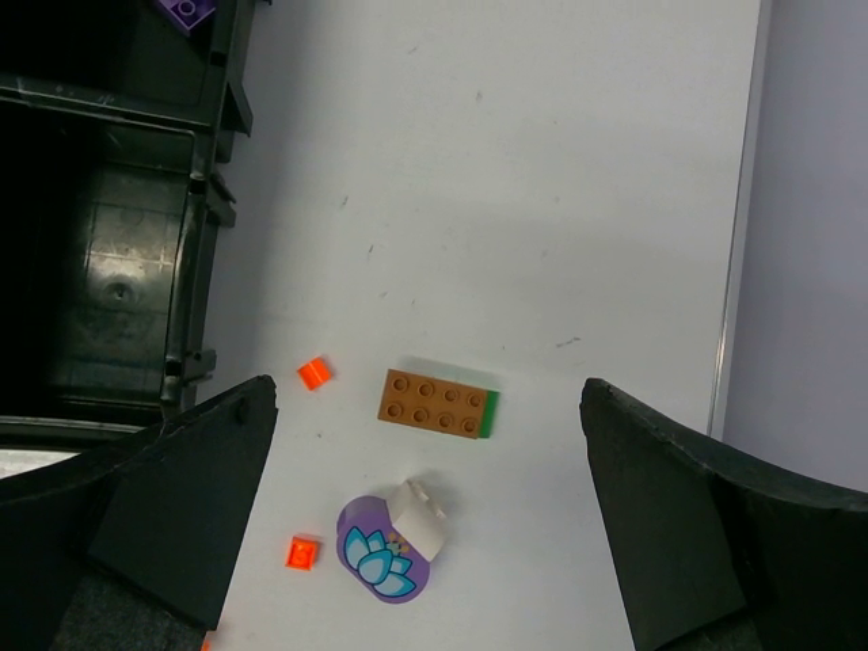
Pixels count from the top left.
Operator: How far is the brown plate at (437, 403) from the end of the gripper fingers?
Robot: about 0.182 m
